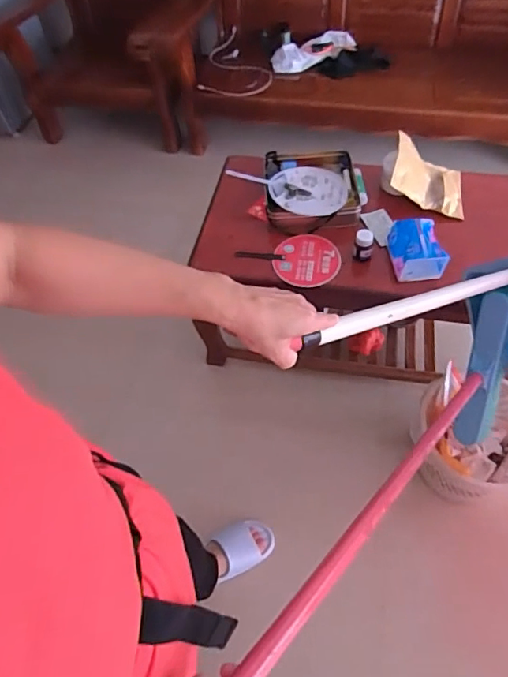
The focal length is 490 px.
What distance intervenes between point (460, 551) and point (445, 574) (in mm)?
75

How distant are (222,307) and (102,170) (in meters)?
2.093

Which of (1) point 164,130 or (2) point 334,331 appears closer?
(2) point 334,331

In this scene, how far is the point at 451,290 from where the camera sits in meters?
0.713

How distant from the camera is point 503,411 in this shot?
114.5 cm

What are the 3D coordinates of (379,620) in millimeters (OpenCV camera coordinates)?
(263, 584, 1069)

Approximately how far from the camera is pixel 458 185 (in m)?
1.183

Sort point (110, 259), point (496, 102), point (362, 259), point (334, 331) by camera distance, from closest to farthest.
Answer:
point (110, 259) < point (334, 331) < point (362, 259) < point (496, 102)

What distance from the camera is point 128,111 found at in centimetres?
208.8

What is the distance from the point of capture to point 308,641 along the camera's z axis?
3.446 ft

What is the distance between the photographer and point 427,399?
1155mm

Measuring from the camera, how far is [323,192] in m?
1.186

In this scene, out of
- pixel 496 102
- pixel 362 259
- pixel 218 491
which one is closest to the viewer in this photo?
pixel 362 259

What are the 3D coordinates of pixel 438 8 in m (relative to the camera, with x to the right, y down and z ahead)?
(0.720, -1.284, 1.746)

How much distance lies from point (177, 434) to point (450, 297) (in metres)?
0.880

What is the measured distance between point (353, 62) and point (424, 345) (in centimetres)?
118.9

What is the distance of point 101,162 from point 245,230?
4.494ft

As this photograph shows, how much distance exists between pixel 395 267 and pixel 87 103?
5.132 feet

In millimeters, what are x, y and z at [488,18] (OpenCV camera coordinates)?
(919, -1252, 1753)

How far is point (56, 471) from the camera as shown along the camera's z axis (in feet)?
0.998

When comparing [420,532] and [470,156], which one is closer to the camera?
[420,532]

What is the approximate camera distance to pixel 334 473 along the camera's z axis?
1.295m

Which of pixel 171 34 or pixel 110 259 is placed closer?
pixel 110 259
